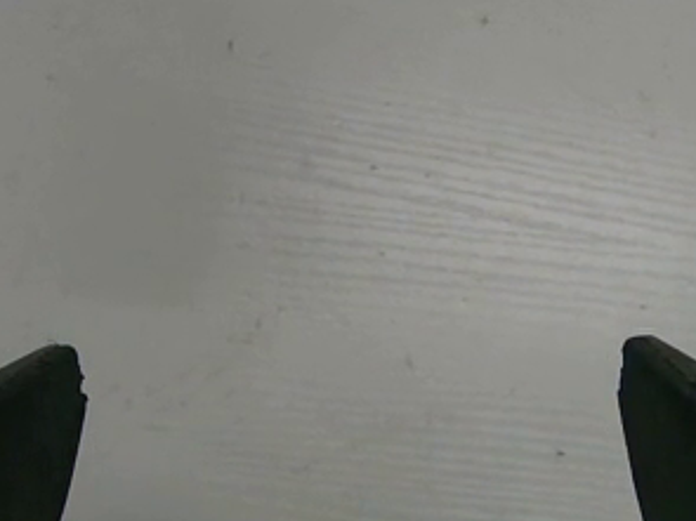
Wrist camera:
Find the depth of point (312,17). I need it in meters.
0.316 m
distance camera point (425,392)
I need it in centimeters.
30.3 cm
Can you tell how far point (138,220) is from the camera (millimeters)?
307 mm
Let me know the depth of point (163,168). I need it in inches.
12.2 in
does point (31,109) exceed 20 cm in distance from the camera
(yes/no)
yes
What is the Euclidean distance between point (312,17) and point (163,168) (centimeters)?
7.2 cm
